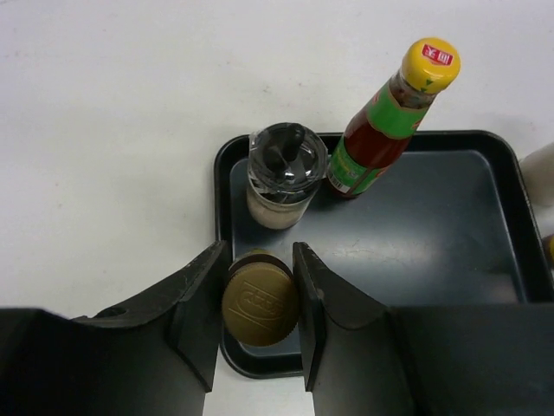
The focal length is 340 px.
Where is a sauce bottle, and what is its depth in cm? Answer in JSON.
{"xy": [377, 134], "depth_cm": 25.7}
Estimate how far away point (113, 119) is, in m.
0.38
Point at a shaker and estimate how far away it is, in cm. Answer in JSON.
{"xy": [287, 153], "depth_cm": 24.8}
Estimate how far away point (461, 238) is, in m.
0.37
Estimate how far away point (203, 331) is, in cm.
10.2
